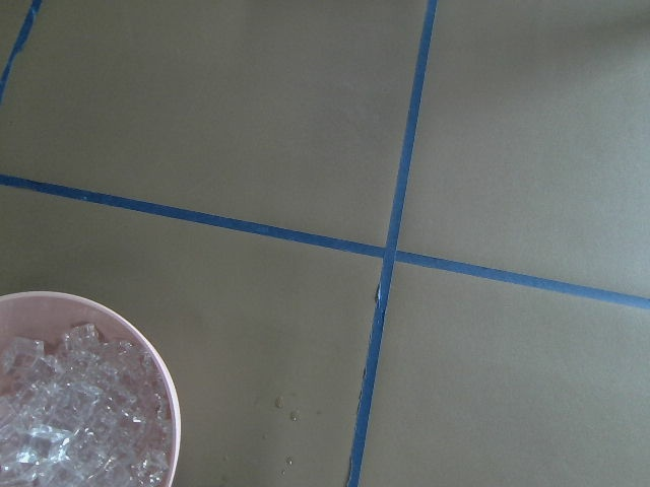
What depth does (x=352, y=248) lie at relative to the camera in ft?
1.44

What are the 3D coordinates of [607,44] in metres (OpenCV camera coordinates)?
(0.301, -0.212, 0.499)

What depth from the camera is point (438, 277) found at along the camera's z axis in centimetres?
43.6

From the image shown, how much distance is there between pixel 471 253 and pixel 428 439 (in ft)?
0.56

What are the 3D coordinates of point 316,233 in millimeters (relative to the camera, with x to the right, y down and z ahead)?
(-9, -8, 440)

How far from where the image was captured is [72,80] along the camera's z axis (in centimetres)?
46.4

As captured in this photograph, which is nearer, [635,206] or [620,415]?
[620,415]

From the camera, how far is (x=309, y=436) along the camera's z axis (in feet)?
1.32

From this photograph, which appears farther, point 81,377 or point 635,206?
point 635,206

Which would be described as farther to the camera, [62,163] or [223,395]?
[62,163]

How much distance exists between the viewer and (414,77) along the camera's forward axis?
480 millimetres

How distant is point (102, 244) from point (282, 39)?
0.888 ft

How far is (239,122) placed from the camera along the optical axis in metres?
0.46

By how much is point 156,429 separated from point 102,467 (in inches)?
1.72

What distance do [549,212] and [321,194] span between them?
0.22 metres

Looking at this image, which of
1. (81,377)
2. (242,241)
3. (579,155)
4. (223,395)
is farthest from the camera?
(579,155)

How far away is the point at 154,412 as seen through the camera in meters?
0.37

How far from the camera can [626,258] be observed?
44.8cm

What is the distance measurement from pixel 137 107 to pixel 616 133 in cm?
48.2

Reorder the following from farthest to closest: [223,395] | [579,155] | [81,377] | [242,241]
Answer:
[579,155] > [242,241] > [223,395] > [81,377]

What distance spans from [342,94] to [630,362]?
0.37 metres

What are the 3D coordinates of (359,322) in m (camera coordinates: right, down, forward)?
(0.030, 0.073, 0.424)

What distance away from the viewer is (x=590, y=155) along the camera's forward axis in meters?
0.47
